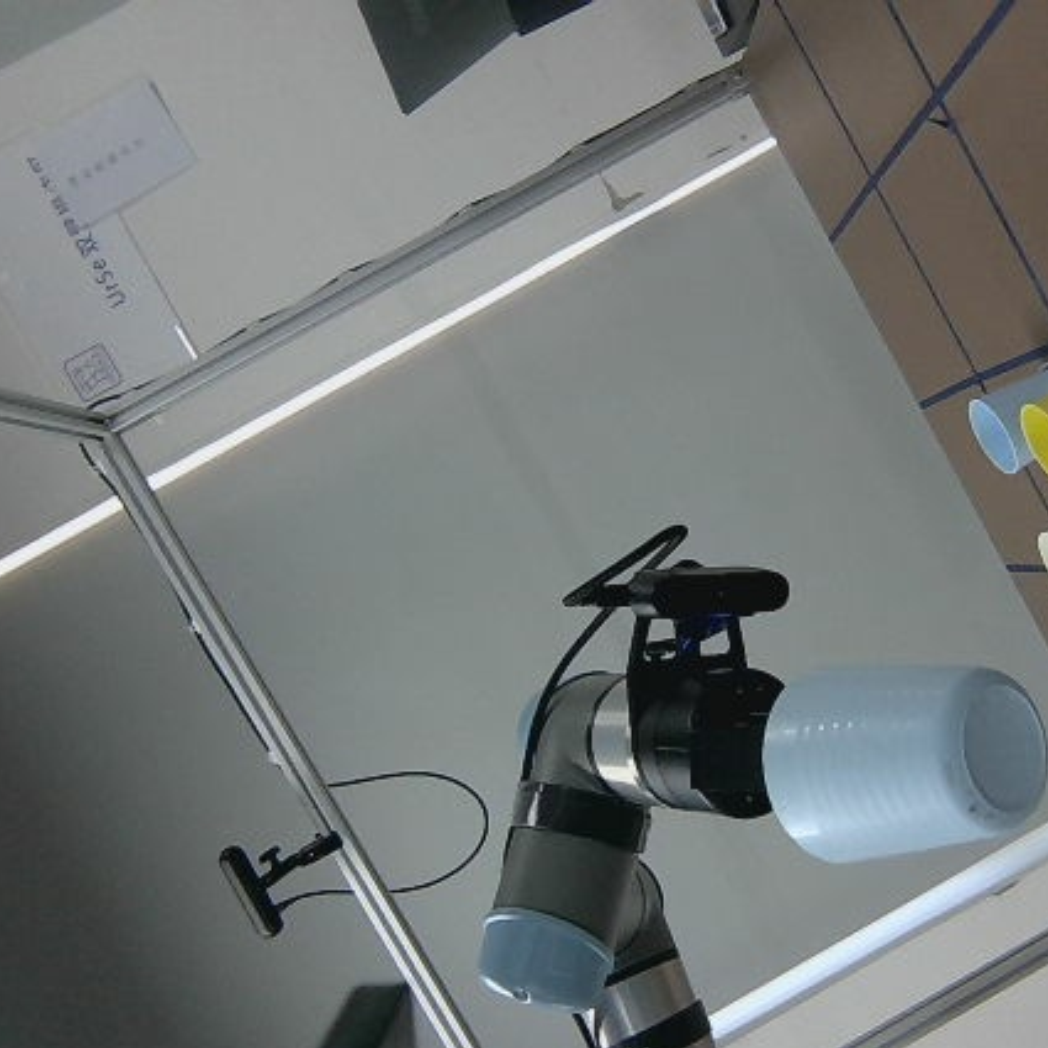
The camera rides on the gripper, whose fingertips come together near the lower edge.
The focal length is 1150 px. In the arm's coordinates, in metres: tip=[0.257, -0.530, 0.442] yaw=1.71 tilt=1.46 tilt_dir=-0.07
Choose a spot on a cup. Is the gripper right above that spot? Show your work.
Cup: at (893, 765)
Spot straight below the gripper: right of the picture
Offset right in the picture: about 0.015 m (as if seen from straight overhead; perspective puts the point's pixel left of the landing spot)
Offset up in the picture: about -0.325 m
Picture right, in the arm's axes = (cos(yaw), sin(yaw)) = (cos(1.71), sin(1.71)) = (-0.139, 0.990)
Picture up, in the arm's axes = (-sin(yaw), cos(yaw)) = (-0.990, -0.139)
Move = offset right * picture right + offset up * picture up = 0.015 * (-0.139, 0.990) + (-0.325) * (-0.990, -0.139) = (0.320, 0.060) m
Goal = tip + move = (0.257, -0.530) + (0.320, 0.060) = (0.577, -0.470) m
Length of the move = sqrt(0.320^2 + 0.060^2) = 0.326 m
Lined up (within 0.02 m)? 0.326 >= 0.02, so no
